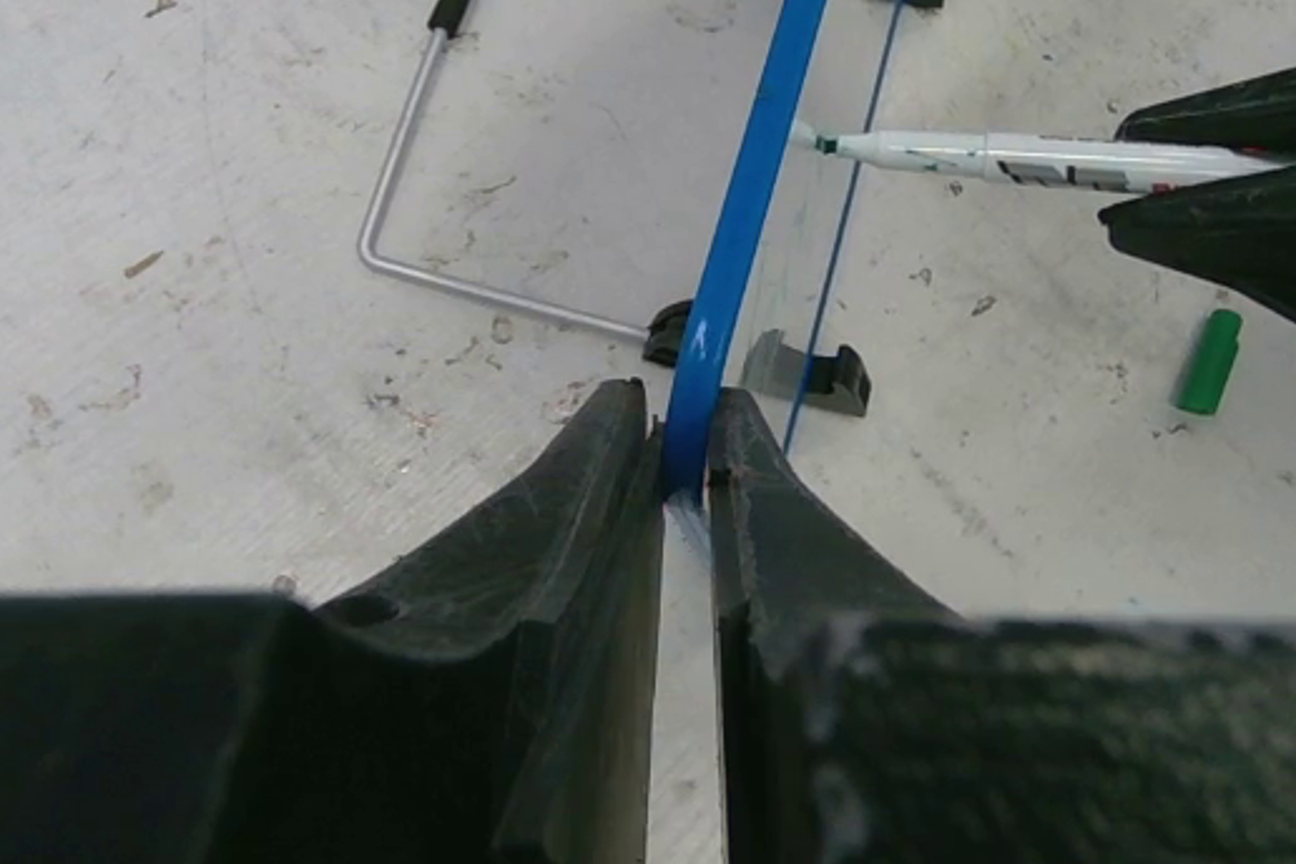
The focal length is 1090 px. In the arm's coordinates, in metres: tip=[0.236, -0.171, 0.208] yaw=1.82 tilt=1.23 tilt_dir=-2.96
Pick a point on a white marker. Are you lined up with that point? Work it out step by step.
White marker: pixel (1134, 169)
Spot straight below the gripper: (680, 408)
Gap right in the image ≈ 0.092 m
Gap up in the image ≈ 0.057 m
Image right, in the arm's axes = (cos(yaw), sin(yaw)) = (cos(1.82), sin(1.82)) = (-0.247, 0.969)
Image up, in the arm's axes = (-sin(yaw), cos(yaw)) = (-0.969, -0.247)
Move = gap right × image right + gap up × image up = 0.092 × (-0.247, 0.969) + 0.057 × (-0.969, -0.247) = (-0.078, 0.075) m
Goal = tip + move = (0.236, -0.171) + (-0.078, 0.075) = (0.158, -0.096) m
Distance to move = √((-0.078)² + 0.075²) = 0.108 m
Lined up (within 0.02 m)? 0.108 ≥ 0.02, so no
